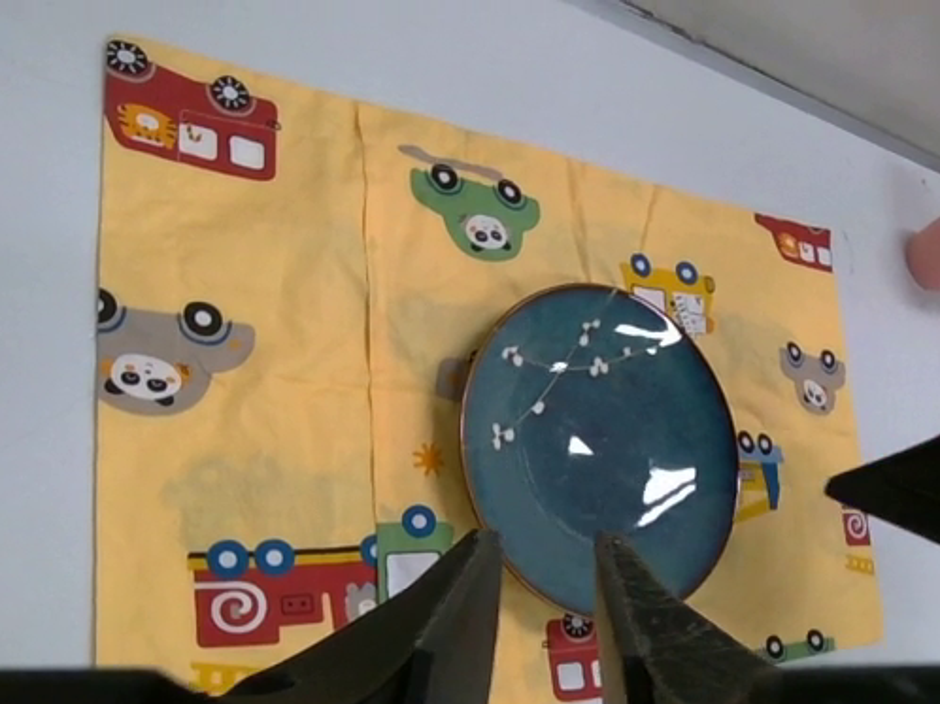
Gripper needs to go left or right to reach the yellow placemat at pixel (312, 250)? -> left
how far till the fingertips are even with the yellow placemat -> 0.265 m
How far left or right of the fingertips is the blue plate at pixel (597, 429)? -> right 0.024 m
The blue plate: how far in front of the fingers, along the direction the hand points? -> 0.240 m
